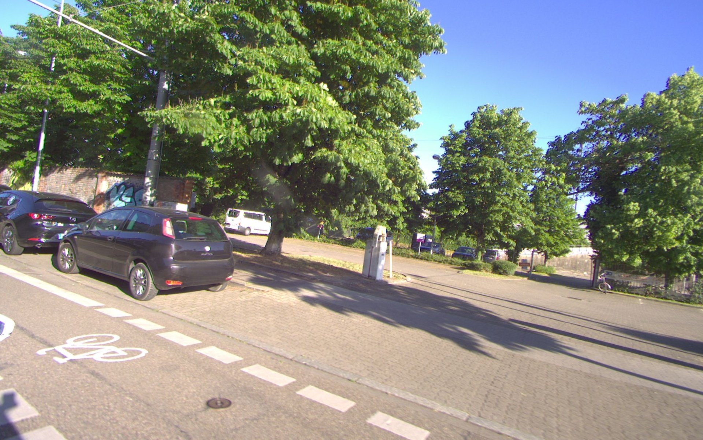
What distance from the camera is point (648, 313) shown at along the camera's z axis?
1409 centimetres

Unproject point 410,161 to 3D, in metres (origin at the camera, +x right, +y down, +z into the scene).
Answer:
(1.81, -2.08, 11.43)

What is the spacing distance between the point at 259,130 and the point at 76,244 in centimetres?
424

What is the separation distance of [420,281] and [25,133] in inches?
743

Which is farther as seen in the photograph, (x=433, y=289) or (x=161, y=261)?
(x=433, y=289)

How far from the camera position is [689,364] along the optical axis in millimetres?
5987

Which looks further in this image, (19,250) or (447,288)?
(447,288)

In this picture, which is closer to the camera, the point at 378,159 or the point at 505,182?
the point at 378,159

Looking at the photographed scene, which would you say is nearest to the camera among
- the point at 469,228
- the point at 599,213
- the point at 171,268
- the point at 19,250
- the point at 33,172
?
the point at 171,268

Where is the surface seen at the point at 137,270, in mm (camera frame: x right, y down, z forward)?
(-3567, 638, 5967)

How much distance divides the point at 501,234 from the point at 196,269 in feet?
76.0

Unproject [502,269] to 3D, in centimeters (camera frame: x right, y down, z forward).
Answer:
(946, 241, 2294)

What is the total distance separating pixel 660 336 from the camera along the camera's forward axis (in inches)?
331

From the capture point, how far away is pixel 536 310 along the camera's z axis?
32.9ft

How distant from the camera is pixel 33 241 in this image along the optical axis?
7931 mm

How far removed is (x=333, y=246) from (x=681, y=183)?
22777 mm

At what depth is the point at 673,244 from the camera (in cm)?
1905

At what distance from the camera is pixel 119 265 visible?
21.7 ft

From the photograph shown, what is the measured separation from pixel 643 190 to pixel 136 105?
87.3 ft

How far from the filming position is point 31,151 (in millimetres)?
17238

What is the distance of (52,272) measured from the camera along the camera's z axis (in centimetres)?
715

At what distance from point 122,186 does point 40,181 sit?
20.6ft

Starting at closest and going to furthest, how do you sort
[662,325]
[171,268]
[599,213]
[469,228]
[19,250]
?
[171,268], [19,250], [662,325], [599,213], [469,228]
